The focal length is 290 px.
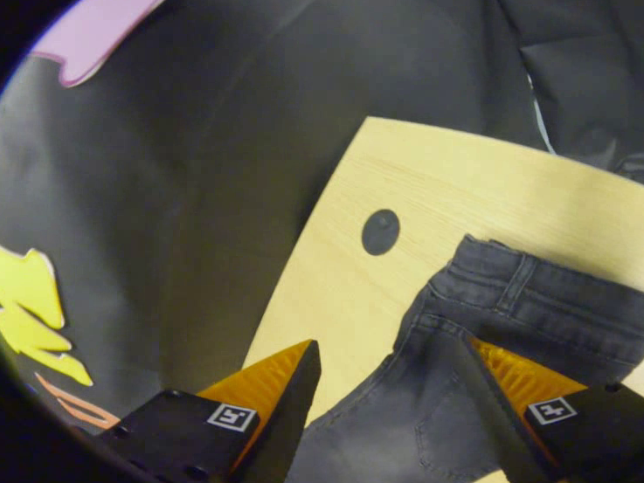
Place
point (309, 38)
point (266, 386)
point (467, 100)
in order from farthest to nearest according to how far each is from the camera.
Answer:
point (467, 100) → point (309, 38) → point (266, 386)

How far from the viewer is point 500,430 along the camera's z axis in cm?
6.1

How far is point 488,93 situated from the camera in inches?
14.18

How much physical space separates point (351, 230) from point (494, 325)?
0.217m

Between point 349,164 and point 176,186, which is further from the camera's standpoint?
point 349,164

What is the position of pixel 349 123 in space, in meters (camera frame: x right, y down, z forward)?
(0.034, -0.197, 0.377)

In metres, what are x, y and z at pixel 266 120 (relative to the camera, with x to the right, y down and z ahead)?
(-0.075, -0.166, 0.312)

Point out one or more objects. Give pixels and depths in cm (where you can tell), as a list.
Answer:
- waist [549, 293]: 14.0 cm
- jeans [427, 424]

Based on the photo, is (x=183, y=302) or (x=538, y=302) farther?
(x=183, y=302)

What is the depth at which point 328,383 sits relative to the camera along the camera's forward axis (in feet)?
1.032

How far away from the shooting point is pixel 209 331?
417 mm

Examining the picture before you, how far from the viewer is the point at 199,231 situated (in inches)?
13.10

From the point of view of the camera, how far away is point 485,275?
0.595 feet

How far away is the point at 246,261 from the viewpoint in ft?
1.320

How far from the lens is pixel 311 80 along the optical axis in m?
0.308

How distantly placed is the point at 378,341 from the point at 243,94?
34.8cm

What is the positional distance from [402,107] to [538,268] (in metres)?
0.342

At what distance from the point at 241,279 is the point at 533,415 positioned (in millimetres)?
404
